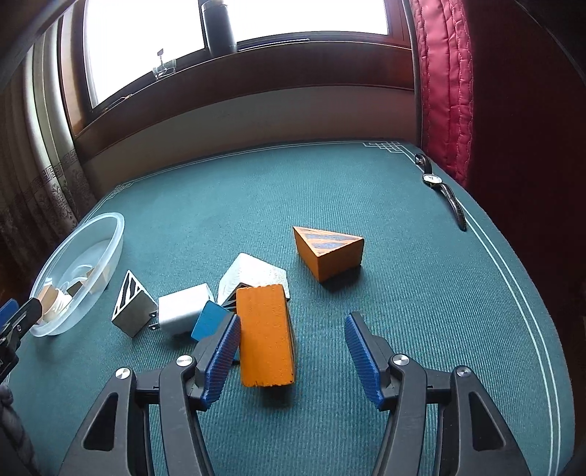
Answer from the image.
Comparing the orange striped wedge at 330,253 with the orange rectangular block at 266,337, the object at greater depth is the orange striped wedge.
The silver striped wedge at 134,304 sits 5.7 in from the camera.
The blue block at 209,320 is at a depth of 5.2 in.
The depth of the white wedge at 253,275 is 6.2 in.
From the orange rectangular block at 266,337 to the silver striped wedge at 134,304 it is 4.7 in.
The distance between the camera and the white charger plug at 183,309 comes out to 5.6 in.
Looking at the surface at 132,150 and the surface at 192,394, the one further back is the surface at 132,150.
